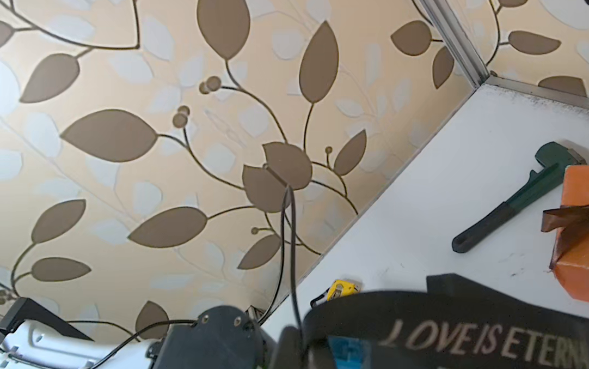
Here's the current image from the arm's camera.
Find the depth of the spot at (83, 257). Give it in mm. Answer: I'd estimate 779 mm.
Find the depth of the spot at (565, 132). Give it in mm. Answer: I'd estimate 587 mm.
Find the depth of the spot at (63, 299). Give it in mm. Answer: I'd estimate 806 mm.
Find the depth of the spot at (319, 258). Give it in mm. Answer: I'd estimate 931 mm.
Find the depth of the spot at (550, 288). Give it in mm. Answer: I'd estimate 490 mm.
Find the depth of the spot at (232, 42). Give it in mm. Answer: I'd estimate 682 mm.
